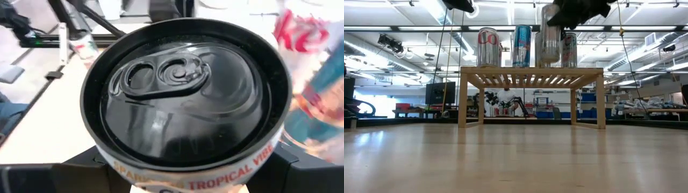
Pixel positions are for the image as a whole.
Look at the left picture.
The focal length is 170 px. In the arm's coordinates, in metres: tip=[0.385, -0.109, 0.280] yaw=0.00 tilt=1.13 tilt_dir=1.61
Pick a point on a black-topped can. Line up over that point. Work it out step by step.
Black-topped can: pixel (185, 88)
Where the gripper would land: (187, 126)
Offset right in the picture ~ -0.002 m
Offset up in the picture ~ -0.012 m (measured in the arm's xy plane; from this camera angle, the point appears above the landing spot)
Picture right, in the arm's axes = (cos(yaw), sin(yaw)) = (cos(0.00), sin(0.00)) = (1.000, 0.000)
Picture up, in the arm's axes = (-sin(yaw), cos(yaw)) = (0.000, 1.000)
Move = offset right * picture right + offset up * picture up = -0.002 * (1.000, 0.000) + (-0.012) * (0.000, 1.000) = (-0.002, -0.012) m
New position = tip + move = (0.385, -0.109) + (-0.002, -0.012) = (0.383, -0.121) m
Distance to move = sqrt((-0.002)**2 + (-0.012)**2) = 0.012 m
Lined up before moving (within 0.02 m)? 0.012 < 0.02, so yes
